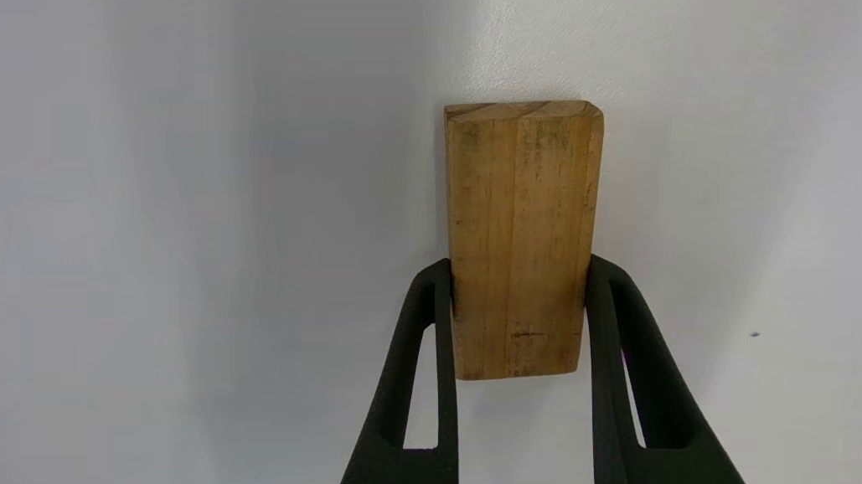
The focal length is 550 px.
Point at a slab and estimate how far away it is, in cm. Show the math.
Pixel: (519, 239)
Opposite edges: (448, 242), (592, 238)
Span in pixels = √((592 - 448)² + (242 - 238)²) = 144 px
Physical span ≈ 3.8 cm
Distance from the camera = focal length · physical span / span in pixels = 550 · 3.8 / 144 = 14.5 cm
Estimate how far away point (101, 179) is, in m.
0.14
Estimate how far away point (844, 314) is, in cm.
17.1
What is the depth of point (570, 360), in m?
0.16
